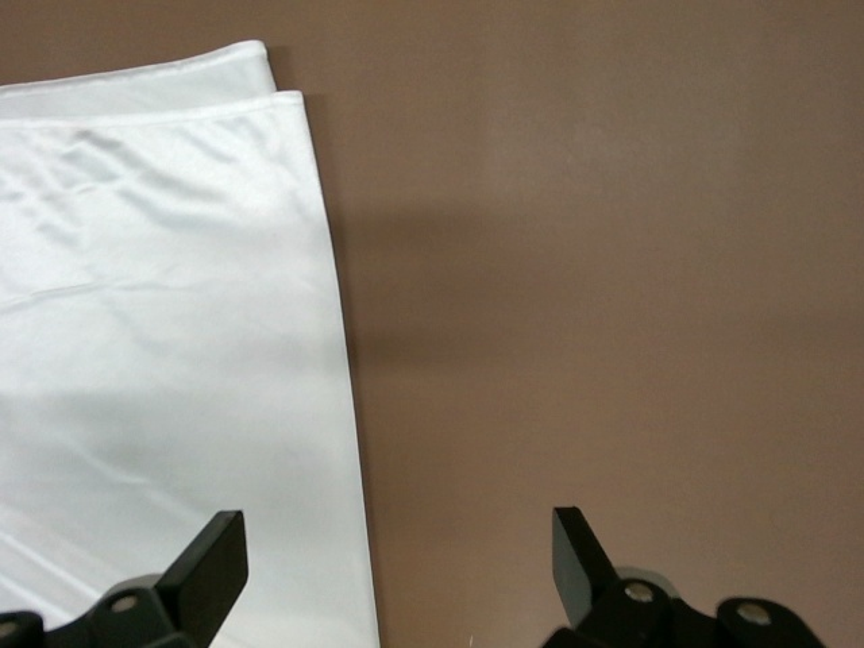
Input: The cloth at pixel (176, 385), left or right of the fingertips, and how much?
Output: Just about 0.23 m to the left.
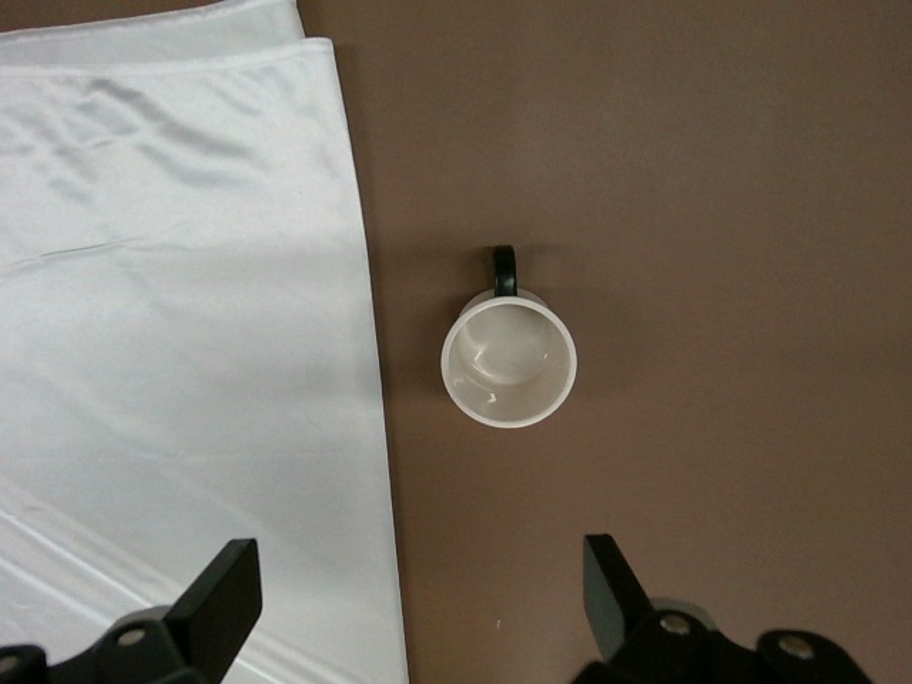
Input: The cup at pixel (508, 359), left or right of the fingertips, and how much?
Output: Just about 0.06 m to the right.
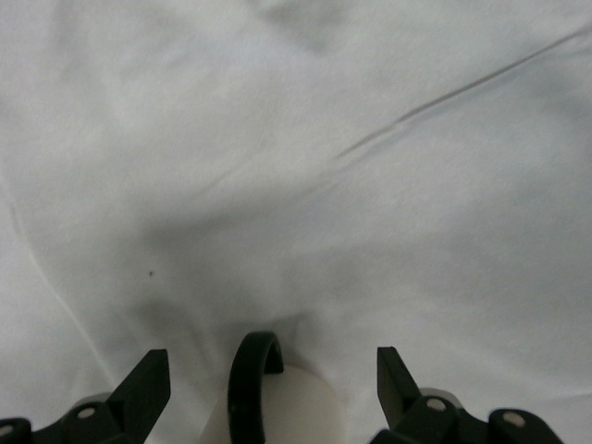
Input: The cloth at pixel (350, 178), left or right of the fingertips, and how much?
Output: Just about 0.04 m to the right.
